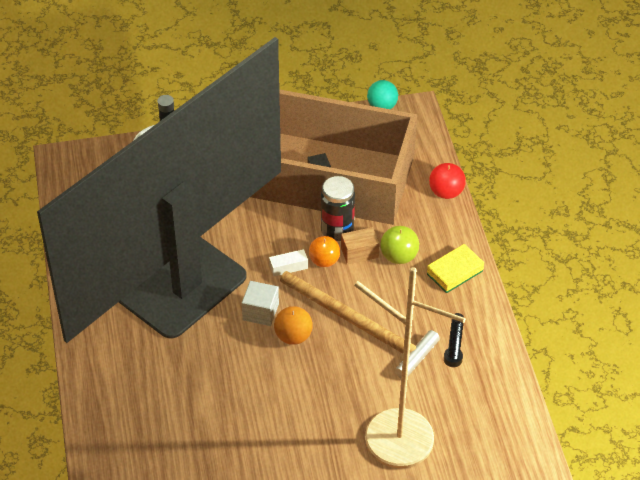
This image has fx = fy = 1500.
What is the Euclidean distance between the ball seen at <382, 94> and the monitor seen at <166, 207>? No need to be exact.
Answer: It comes to 2 feet.
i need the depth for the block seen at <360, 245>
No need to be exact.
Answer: Somewhere near 10 feet.
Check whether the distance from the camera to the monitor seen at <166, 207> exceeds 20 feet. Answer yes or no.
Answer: No
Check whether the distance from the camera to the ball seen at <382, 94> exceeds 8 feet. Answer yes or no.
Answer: Yes
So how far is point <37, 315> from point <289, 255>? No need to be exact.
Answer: Just about 4 feet.
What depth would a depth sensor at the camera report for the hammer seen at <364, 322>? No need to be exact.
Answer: That's 9 feet.
